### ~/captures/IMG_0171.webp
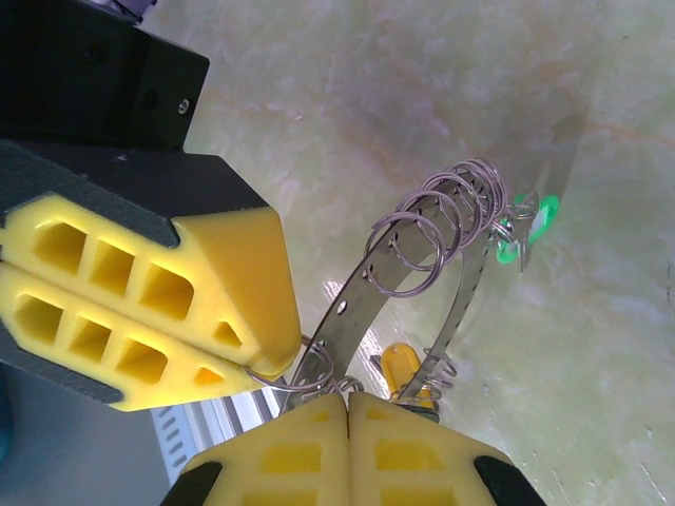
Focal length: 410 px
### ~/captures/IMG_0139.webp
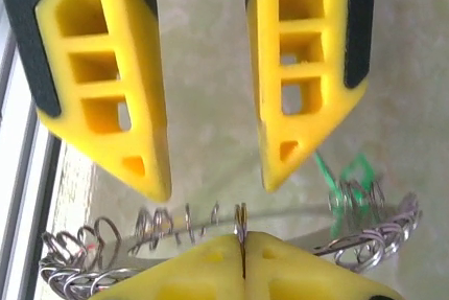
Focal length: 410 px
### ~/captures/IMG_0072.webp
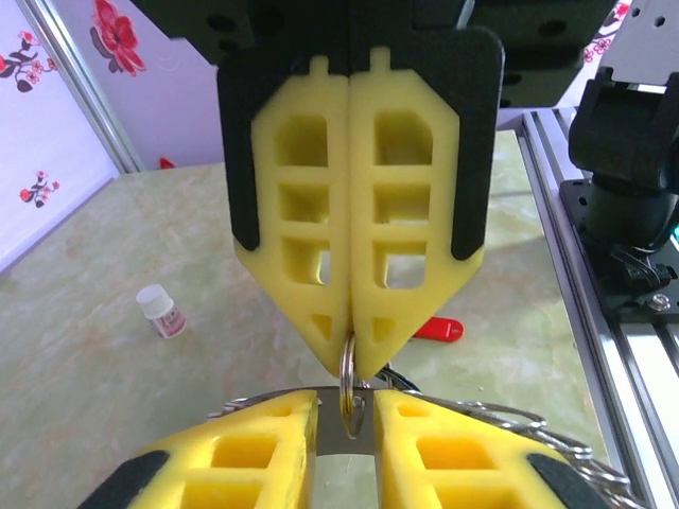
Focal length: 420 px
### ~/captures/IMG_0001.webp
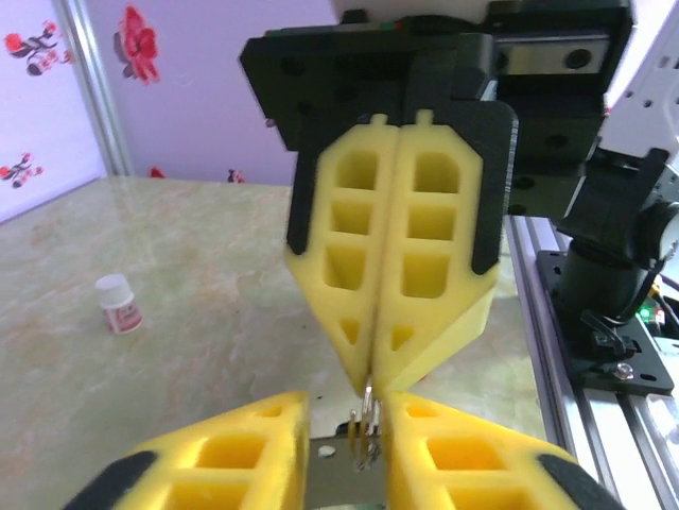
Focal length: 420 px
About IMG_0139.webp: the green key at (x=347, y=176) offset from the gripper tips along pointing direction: 7.7 inches
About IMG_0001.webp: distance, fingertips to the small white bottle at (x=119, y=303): 13.4 inches
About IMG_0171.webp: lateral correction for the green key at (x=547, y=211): Right
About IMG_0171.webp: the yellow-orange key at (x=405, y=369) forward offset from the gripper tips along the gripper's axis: 5.0 inches
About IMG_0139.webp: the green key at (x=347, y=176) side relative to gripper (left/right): Right
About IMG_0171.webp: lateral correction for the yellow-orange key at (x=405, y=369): Right
